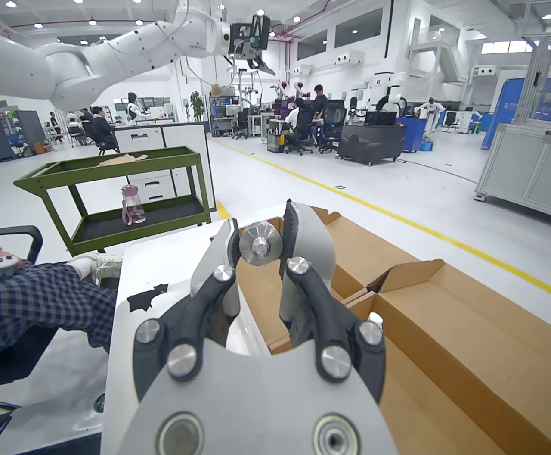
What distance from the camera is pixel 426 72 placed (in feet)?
16.332

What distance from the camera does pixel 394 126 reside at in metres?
3.473

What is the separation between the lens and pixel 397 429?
242 mm

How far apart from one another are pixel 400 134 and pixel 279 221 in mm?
4144

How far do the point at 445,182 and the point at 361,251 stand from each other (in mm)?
3352

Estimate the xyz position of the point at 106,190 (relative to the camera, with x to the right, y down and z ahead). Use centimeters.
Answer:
(-223.6, -40.8, 281.0)

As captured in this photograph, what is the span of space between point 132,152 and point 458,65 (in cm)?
811.7

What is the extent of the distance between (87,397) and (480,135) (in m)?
9.047

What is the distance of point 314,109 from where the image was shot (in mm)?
4590

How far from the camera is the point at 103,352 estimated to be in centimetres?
90.2

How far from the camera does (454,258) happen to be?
138.4cm

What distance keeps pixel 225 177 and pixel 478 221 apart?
3103mm

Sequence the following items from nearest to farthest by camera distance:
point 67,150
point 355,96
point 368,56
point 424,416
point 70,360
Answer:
point 424,416 → point 70,360 → point 355,96 → point 67,150 → point 368,56

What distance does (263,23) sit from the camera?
1.382 feet

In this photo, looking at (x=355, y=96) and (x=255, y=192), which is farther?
(x=355, y=96)

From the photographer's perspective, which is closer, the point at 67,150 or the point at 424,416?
the point at 424,416

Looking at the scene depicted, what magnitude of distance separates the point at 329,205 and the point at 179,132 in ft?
5.241

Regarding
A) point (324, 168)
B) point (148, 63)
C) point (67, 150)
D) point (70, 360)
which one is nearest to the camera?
point (148, 63)

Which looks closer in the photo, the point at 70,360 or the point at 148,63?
the point at 148,63

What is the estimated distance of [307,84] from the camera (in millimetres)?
6706

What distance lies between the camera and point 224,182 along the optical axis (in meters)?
3.013

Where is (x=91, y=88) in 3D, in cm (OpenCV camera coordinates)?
(-38.3, -28.6, 42.2)

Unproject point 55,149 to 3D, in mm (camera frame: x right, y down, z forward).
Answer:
(-5322, -1767, 4854)
